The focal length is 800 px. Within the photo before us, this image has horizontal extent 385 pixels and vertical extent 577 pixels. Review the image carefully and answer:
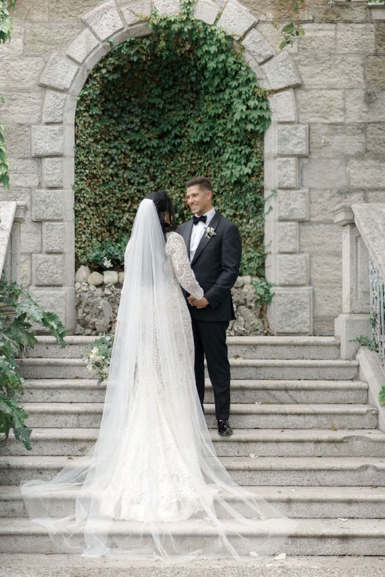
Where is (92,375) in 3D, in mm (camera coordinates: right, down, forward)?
(-786, 678, 6296)

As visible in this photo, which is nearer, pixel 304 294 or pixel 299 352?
pixel 299 352

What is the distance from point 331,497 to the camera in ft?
16.0

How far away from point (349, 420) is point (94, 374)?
1972 mm

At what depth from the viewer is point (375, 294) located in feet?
20.4

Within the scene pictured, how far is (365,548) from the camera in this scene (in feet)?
15.2

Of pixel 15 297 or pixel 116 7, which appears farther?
pixel 116 7

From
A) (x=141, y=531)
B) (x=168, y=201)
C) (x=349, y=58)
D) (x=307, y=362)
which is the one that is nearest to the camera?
(x=141, y=531)

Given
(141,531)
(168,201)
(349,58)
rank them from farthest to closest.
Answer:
(349,58), (168,201), (141,531)

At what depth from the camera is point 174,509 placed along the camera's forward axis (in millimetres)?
4661

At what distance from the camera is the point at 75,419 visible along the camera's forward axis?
569cm

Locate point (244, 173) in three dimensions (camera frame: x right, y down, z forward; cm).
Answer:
(55, -122, 842)

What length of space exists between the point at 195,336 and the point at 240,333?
2.58 meters

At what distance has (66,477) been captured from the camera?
5022 millimetres

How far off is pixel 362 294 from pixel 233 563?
2.73 metres

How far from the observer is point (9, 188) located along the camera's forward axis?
7.12 metres

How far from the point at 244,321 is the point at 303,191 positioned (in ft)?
4.80

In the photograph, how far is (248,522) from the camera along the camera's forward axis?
4.67 meters

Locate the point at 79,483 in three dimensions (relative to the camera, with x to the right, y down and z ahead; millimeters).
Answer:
(-697, 1203, 4998)

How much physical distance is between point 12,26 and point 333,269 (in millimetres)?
3910

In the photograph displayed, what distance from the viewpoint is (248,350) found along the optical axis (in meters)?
6.82

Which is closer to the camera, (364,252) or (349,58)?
(364,252)

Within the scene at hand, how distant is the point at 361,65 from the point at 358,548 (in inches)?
202
